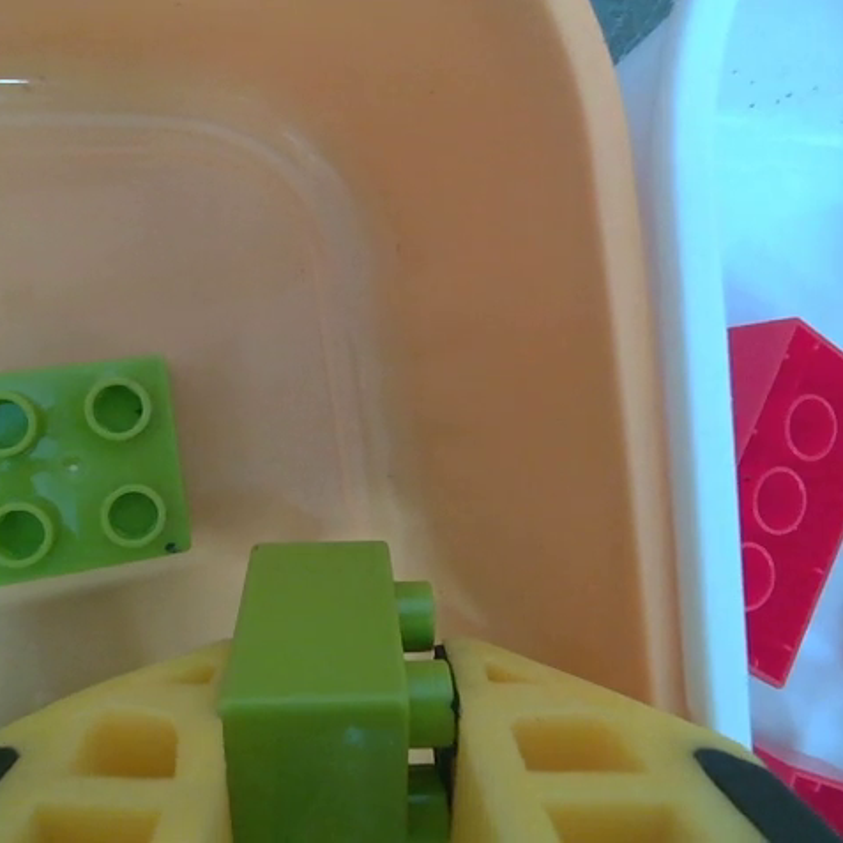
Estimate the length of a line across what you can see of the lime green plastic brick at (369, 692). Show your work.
Actual span ≈ 2.5 cm
Edges: (220, 692), (451, 692)
Apparent span = 451 − 220 = 231 px
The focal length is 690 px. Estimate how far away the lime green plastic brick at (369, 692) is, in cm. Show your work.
Distance from the camera = focal length × actual span ÷ apparent span = 690 × 2.5 ÷ 231 = 7.5 cm
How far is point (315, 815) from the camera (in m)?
0.072
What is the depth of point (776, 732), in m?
0.157
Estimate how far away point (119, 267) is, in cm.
12.3
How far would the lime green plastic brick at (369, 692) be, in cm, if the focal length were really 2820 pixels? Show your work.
Distance from the camera = focal length × actual span ÷ apparent span = 2820 × 2.5 ÷ 231 = 30.5 cm
